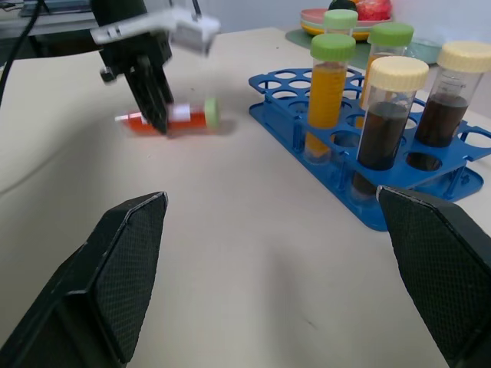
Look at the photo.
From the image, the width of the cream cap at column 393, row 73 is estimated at 34mm.
